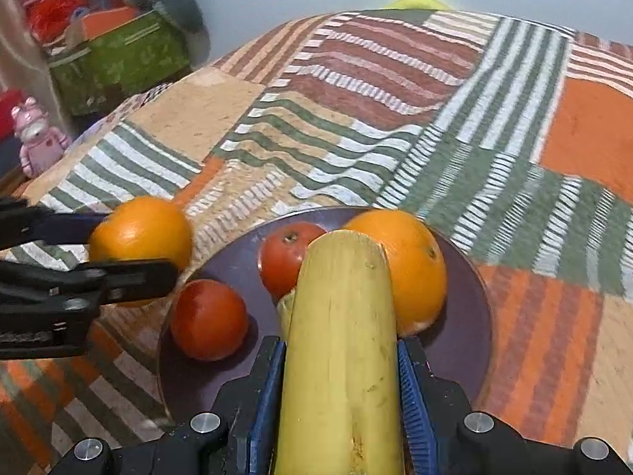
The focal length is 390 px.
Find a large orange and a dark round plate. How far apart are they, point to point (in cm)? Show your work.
Large orange: pixel (410, 247), depth ≈ 19.2 cm
Dark round plate: pixel (459, 341), depth ≈ 19.9 cm
Difference in the image plane ≈ 5.8 cm
Depth difference = 19.9 − 19.2 = 0.7 cm
Distance = √(difference in the image plane² + depth difference²) = √(5.8² + 0.7²) = 5.8 cm
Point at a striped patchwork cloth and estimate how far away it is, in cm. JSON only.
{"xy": [547, 149], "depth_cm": 31.5}
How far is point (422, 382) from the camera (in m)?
0.090
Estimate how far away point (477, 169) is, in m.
0.319
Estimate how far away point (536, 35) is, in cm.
42.1
